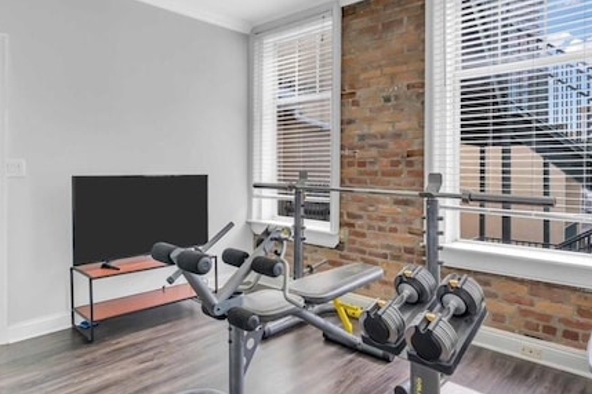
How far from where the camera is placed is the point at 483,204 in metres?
3.02

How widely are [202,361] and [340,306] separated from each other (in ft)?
3.19

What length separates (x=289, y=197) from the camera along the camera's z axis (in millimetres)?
4289

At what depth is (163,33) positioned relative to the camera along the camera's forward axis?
3.78 m

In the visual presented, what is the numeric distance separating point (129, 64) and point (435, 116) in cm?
250

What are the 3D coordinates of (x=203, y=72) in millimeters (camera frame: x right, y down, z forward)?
(-882, -1201, 4117)

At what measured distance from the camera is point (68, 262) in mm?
3394

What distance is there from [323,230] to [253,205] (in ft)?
3.22

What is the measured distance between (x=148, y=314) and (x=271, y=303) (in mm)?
1805

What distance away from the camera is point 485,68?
2855 mm

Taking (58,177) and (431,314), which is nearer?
(431,314)

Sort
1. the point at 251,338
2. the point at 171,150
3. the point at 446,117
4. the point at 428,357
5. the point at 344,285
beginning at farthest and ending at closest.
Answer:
the point at 171,150 → the point at 446,117 → the point at 344,285 → the point at 251,338 → the point at 428,357

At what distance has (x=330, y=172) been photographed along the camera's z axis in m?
3.91

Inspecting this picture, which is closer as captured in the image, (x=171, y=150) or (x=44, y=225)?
(x=44, y=225)

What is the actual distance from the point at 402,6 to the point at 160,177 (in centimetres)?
237

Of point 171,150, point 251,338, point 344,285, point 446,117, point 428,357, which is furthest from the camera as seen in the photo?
point 171,150

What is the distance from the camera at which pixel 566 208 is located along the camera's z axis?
2610 millimetres

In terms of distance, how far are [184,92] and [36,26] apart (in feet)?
4.07

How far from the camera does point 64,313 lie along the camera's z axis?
11.1ft

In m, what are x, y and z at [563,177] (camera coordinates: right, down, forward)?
(1.63, -0.12, 2.60)

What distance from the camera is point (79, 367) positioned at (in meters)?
2.77

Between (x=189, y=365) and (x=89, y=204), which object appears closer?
(x=189, y=365)

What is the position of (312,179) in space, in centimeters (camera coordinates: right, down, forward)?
(16, -17, 411)
